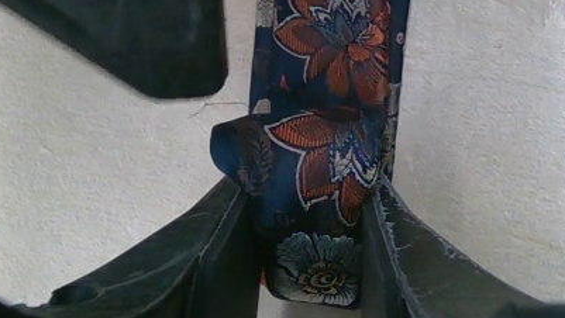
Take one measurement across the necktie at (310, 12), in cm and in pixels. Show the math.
Physical size ~ 3.9 cm
Endpoints: (258, 6), (405, 23)
Size in pixels = sqrt((405 - 258)**2 + (23 - 6)**2) = 148 px
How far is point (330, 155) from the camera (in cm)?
11.8
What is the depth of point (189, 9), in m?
0.082
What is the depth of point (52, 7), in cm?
7.8
